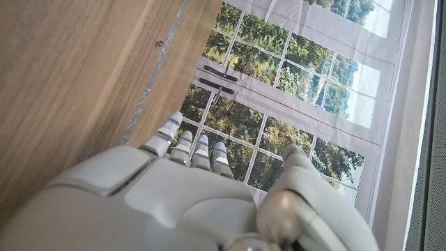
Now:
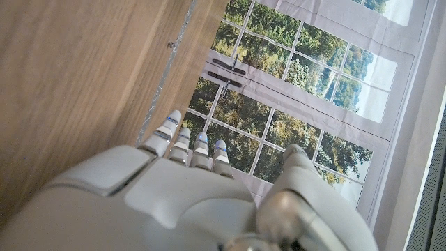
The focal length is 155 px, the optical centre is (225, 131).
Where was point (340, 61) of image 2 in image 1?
[328, 68]
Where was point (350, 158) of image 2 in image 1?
[344, 164]
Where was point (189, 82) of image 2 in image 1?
[180, 88]
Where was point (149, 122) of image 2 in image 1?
[135, 127]
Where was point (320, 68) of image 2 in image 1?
[309, 76]
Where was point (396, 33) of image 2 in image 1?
[377, 43]
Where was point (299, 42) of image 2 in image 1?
[288, 51]
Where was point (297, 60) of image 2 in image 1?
[287, 67]
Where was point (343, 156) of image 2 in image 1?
[336, 162]
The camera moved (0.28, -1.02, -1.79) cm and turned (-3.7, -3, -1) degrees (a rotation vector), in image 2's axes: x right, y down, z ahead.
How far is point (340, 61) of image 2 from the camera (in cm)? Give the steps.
In image 1: (328, 68)
Lens distortion: small, but non-square pixels can throw off triangulation
Estimated depth ≈ 58.2 cm
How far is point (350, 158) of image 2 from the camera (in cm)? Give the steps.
In image 1: (344, 164)
Lens distortion: small
Corrected for the turn = (344, 164) rotated by (3.7, 3, 1) degrees = (355, 157)
Disparity in x = 355 − 350 = 5 px, too small to triangulate
Estimated depth ≈ 56.2 cm
